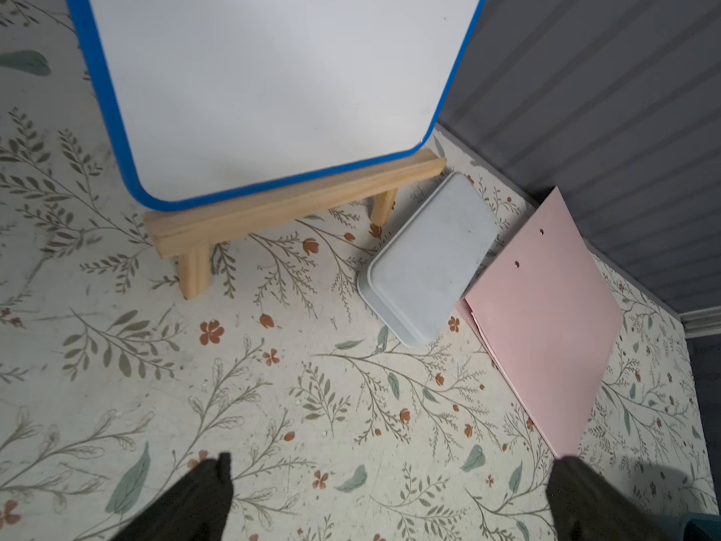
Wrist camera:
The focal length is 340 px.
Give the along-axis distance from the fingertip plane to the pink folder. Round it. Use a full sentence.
The gripper's remaining advance to be level with the pink folder is 12 inches.
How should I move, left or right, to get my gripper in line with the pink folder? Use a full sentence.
Relative to the gripper, the pink folder is on the right.
